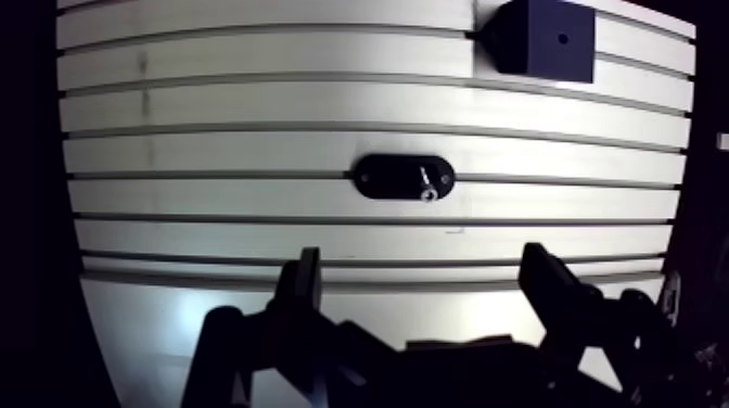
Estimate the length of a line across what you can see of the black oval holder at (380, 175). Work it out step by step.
True size ≈ 4.5 cm
Edge pixels: (401, 198), (402, 154)
Size in pixels = √((402 − 401)² + (198 − 154)²) = 44 px
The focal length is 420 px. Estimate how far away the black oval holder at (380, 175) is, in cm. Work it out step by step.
Depth = focal length × true size / size in pixels = 420 × 4.5 / 44 = 43.0 cm
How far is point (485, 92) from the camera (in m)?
0.403
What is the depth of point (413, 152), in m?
0.422
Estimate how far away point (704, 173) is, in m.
0.509
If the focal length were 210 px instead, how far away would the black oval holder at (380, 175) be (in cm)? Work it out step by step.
Depth = focal length × true size / size in pixels = 210 × 4.5 / 44 = 21.5 cm
